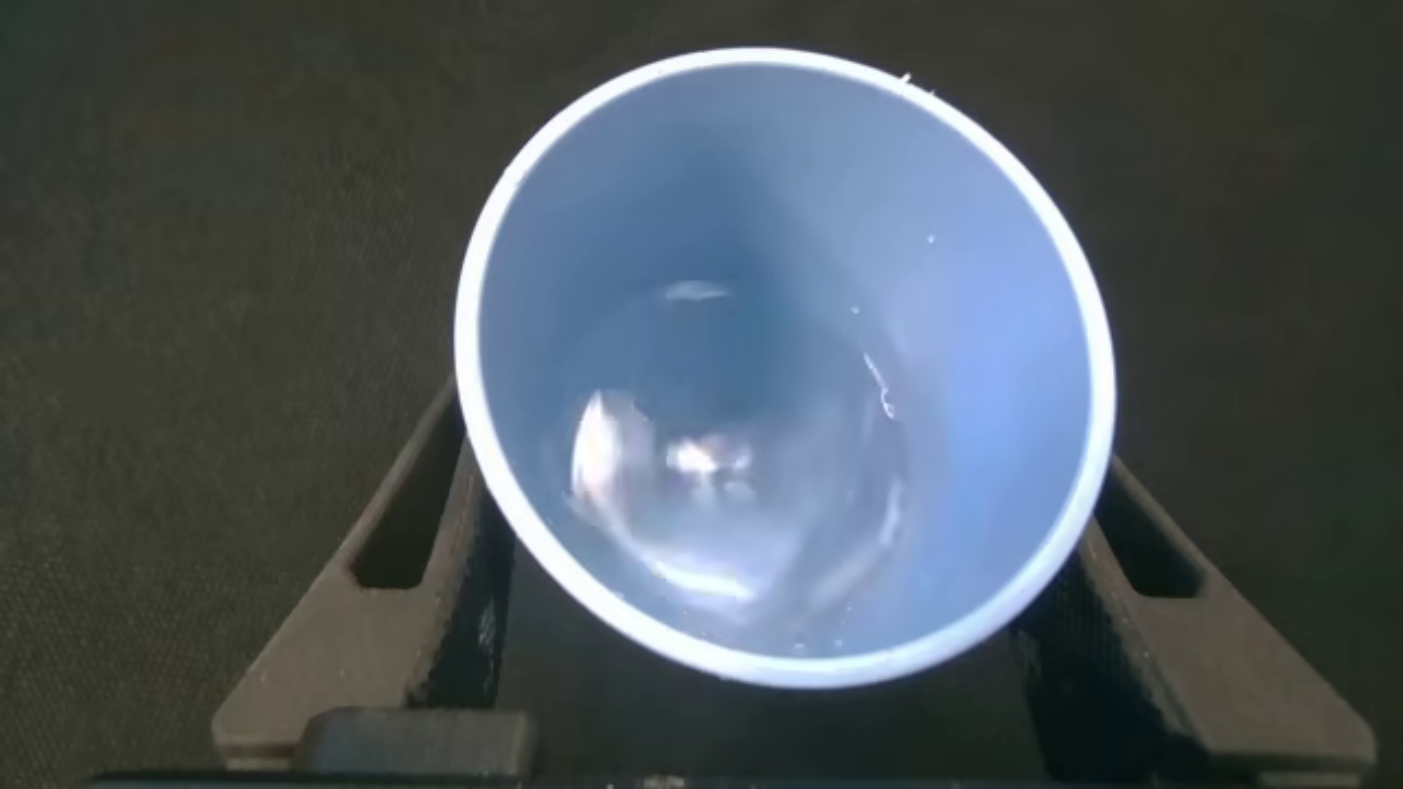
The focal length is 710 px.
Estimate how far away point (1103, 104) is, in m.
0.242
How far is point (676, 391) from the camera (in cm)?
13.8
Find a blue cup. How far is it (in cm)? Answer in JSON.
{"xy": [781, 338], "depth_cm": 13.3}
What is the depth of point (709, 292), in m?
0.128
